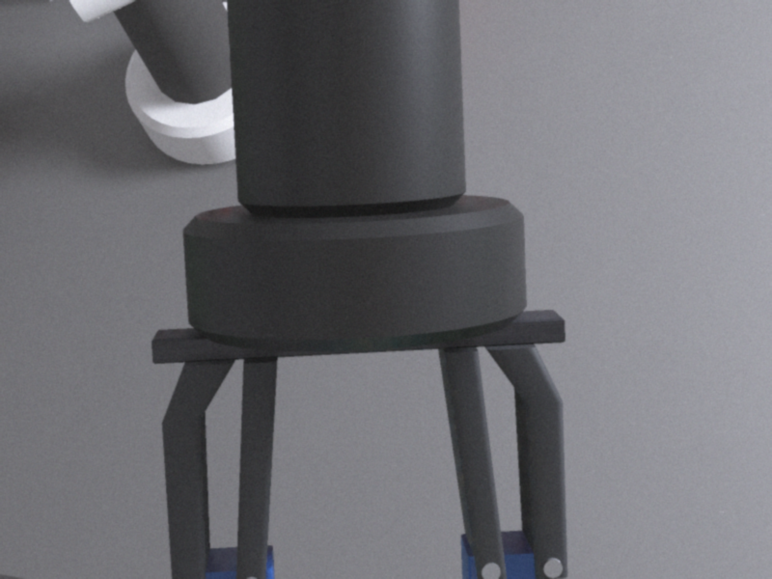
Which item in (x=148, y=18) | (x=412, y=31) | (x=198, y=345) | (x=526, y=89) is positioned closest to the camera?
(x=412, y=31)

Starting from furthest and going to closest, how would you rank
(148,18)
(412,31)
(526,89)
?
1. (526,89)
2. (148,18)
3. (412,31)

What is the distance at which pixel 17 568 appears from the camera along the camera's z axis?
2.531 ft

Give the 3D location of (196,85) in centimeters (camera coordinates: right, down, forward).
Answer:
(-9.9, -10.7, 81.9)

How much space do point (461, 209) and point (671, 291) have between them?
16.75 inches

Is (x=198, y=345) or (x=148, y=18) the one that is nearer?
(x=198, y=345)

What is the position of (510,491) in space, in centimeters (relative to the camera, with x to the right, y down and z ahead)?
(5.8, 9.5, 73.6)

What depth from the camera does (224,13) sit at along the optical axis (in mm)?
807

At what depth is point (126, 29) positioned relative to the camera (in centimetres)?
78.8

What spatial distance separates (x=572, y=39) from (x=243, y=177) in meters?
0.510

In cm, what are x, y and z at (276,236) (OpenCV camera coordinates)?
(-2.4, -1.1, 34.0)

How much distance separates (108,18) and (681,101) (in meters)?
0.339

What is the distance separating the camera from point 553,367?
760 millimetres

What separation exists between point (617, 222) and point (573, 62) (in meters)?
0.102

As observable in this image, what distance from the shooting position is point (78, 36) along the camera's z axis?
36.14 inches

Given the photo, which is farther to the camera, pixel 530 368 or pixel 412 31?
pixel 530 368

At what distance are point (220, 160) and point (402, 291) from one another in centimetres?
52.3

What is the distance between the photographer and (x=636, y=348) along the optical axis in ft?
2.478

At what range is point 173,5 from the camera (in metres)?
0.764

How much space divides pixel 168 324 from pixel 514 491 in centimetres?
20.6

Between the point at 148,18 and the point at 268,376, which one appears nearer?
the point at 268,376

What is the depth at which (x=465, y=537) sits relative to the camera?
395 millimetres

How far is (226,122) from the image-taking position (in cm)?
82.6
